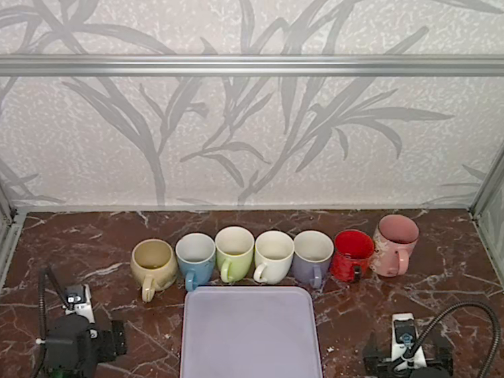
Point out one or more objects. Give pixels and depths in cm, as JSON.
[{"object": "blue mug", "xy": [195, 251], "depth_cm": 106.4}, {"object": "lavender mug", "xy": [313, 249], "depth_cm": 107.9}, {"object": "white mug", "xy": [273, 249], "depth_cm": 107.6}]
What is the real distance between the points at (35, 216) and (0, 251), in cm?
12.1
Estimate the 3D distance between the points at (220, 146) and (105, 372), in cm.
56.0
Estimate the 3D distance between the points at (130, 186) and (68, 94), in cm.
27.5
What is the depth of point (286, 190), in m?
1.246
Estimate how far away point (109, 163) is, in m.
1.181
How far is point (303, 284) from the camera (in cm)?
109.0
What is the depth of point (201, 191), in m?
1.248
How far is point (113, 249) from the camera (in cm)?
116.2
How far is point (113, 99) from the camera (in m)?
1.045
